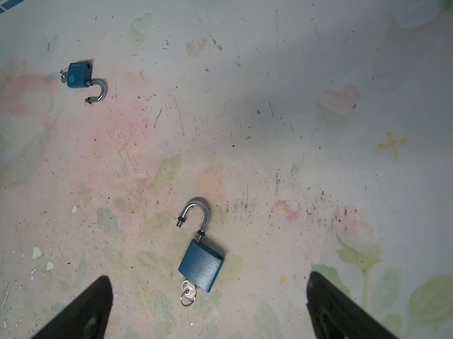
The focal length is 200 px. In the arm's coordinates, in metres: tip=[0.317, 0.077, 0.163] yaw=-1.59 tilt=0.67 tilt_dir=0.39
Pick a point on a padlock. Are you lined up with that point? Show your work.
Padlock: pixel (202, 262)
Spot straight below the gripper: (242, 233)
Error right in the image ≈ -0.044 m
Error up in the image ≈ -0.030 m
Image right, in the arm's axes = (cos(yaw), sin(yaw)) = (cos(-1.59), sin(-1.59)) = (-0.019, -1.000)
Image up, in the arm's axes = (-sin(yaw), cos(yaw)) = (1.000, -0.019)
Move = error right × image right + error up × image up = -0.044 × (-0.019, -1.000) + (-0.030) × (1.000, -0.019) = (-0.029, 0.045) m
Goal = tip + move = (0.317, 0.077) + (-0.029, 0.045) = (0.288, 0.122) m
Length of the move = √((-0.029)² + 0.045²) = 0.054 m
Lined up (within 0.02 m)? 0.054 ≥ 0.02, so no
